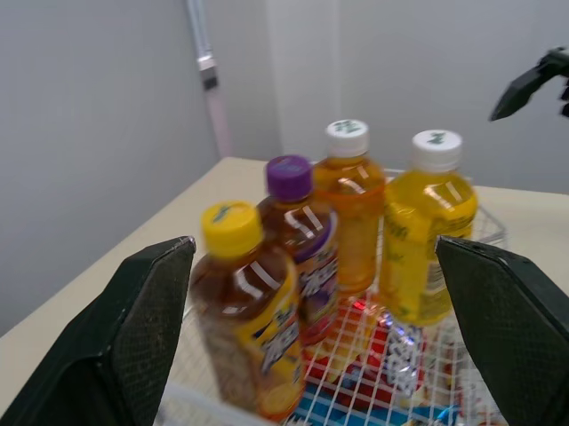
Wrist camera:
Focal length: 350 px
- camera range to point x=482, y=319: 8 cm
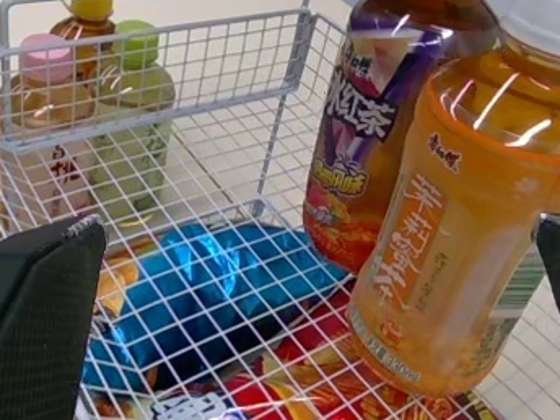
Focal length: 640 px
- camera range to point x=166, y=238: 38 cm
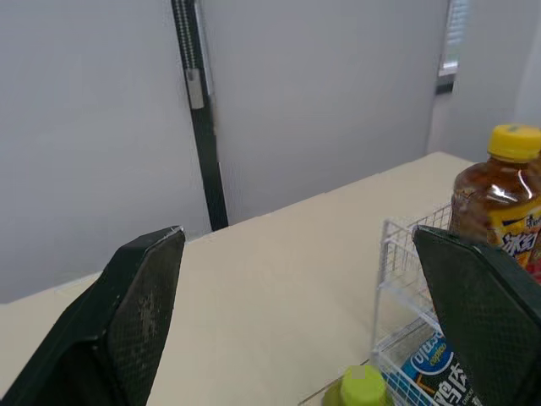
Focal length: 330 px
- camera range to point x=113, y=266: 7 cm
